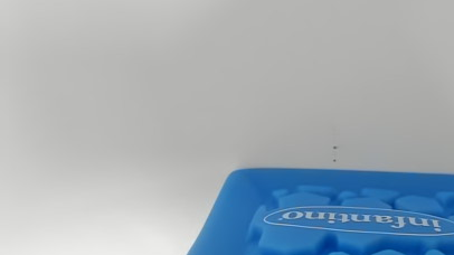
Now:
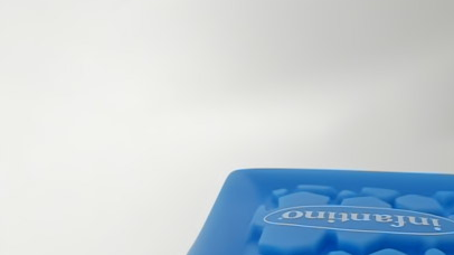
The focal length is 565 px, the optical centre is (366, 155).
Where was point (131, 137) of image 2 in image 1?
out of view
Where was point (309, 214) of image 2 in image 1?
moved
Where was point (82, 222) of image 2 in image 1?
out of view
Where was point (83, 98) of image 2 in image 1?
out of view
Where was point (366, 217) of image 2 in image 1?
moved
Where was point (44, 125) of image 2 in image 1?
out of view
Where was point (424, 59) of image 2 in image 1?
out of view
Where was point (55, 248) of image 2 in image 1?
out of view
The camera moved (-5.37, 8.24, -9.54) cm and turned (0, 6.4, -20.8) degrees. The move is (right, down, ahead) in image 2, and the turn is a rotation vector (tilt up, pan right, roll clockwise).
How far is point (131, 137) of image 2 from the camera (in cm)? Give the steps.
Same point in image 1: out of view, so can't triangulate
Depth by eye ≈ 23.7 cm
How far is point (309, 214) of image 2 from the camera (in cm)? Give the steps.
Same point in image 1: it moved, so can't triangulate
Depth by eye ≈ 9.3 cm
